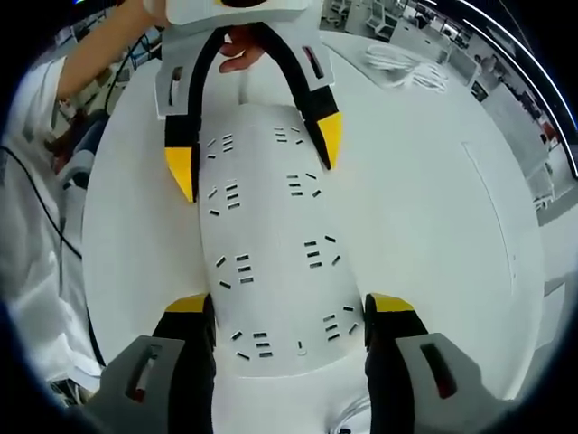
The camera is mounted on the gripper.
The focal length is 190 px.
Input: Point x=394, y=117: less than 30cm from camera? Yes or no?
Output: yes
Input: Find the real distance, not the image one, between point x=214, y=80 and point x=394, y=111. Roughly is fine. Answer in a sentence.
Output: The estimated distance from point x=394, y=111 to point x=214, y=80 is 25cm.
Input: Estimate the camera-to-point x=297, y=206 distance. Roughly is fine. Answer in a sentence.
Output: Along the camera's viewing axis, point x=297, y=206 is 12cm out.
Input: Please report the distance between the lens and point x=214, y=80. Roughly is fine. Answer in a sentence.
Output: Along the camera's viewing axis, point x=214, y=80 is 20cm out.
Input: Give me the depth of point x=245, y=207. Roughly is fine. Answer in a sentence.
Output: Point x=245, y=207 lies at roughly 12cm from the camera.
